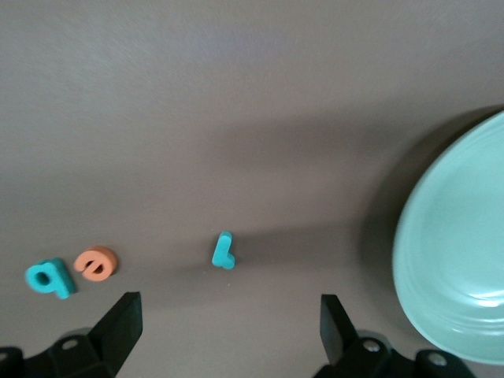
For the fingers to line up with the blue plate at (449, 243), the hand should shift 16 cm right.
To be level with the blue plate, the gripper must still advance 6 cm.
